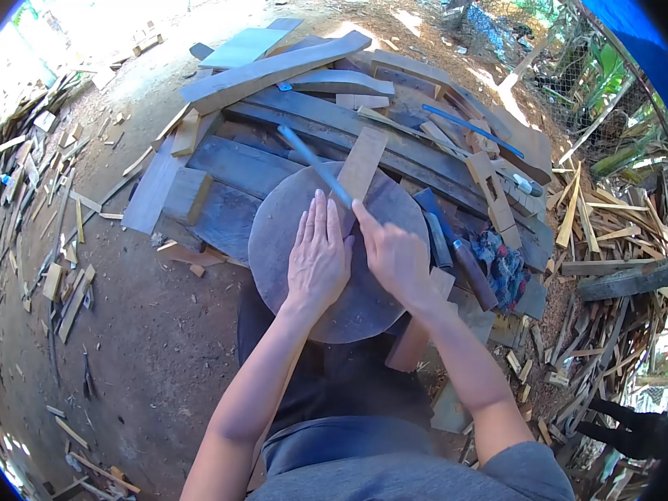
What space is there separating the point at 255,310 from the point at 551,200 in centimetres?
193.3

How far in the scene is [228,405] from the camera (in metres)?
0.243

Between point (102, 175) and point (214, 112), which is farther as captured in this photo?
point (102, 175)

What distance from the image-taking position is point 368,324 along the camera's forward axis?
15.02 inches

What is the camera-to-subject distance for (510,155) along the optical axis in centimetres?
53.6

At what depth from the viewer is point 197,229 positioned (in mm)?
428

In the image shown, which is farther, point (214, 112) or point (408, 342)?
point (214, 112)

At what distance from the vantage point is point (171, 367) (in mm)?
932

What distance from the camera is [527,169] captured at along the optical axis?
1.766 ft

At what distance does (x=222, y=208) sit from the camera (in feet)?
1.422

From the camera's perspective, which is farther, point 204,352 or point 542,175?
point 204,352

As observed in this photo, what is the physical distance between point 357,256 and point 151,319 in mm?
1130

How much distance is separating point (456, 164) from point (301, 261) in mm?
388

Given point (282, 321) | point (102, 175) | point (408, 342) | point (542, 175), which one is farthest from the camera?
point (102, 175)

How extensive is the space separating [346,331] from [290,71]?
573 millimetres

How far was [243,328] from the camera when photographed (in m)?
0.540

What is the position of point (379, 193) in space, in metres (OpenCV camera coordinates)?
(0.074, -0.094, 0.412)

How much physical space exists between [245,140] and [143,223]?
0.913ft

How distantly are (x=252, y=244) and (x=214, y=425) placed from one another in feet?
0.887

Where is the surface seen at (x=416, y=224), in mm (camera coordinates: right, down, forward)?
(135, -42, 404)

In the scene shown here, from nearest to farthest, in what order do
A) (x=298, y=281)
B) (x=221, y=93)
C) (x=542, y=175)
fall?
(x=298, y=281)
(x=221, y=93)
(x=542, y=175)

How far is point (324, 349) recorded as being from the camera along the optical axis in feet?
1.739

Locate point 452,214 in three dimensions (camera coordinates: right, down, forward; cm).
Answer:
(25.1, -7.6, 49.6)
